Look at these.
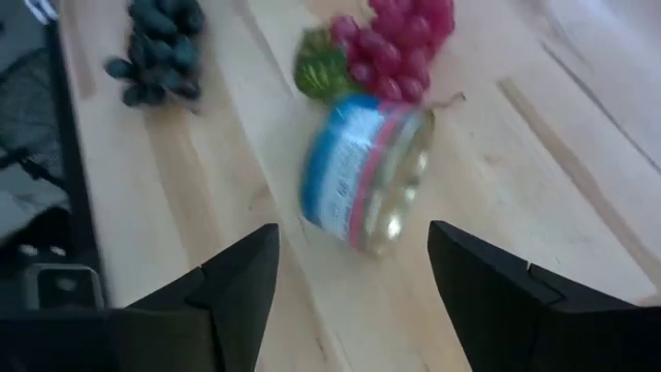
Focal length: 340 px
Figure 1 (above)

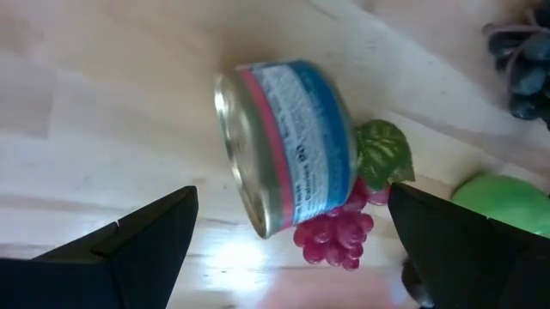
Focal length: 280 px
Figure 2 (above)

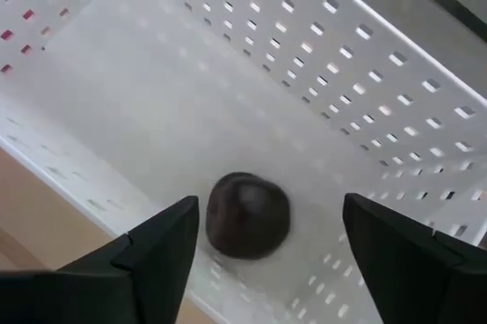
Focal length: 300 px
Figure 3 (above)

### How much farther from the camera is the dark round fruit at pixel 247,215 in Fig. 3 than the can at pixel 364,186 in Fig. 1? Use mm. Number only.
51

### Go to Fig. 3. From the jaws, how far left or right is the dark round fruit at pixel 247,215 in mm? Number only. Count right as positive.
-12

